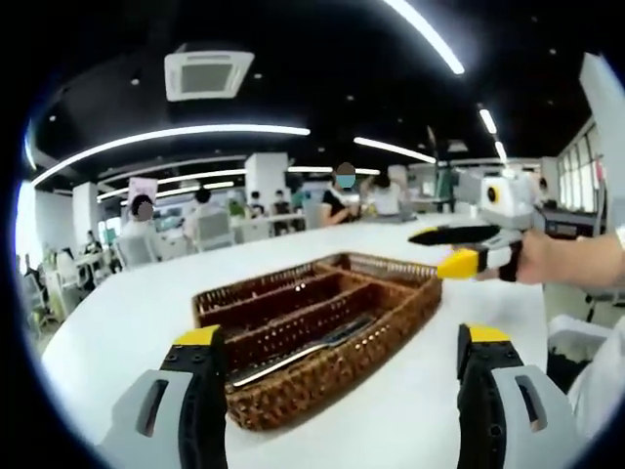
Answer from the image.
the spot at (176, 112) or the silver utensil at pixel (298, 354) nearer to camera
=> silver utensil at pixel (298, 354)
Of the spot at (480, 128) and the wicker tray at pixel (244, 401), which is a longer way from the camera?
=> spot at (480, 128)
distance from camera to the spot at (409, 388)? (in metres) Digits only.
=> 0.149
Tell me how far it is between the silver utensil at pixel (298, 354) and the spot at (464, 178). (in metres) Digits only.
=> 5.031
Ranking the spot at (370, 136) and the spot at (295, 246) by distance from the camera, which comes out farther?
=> spot at (370, 136)
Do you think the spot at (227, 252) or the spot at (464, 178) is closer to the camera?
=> spot at (227, 252)
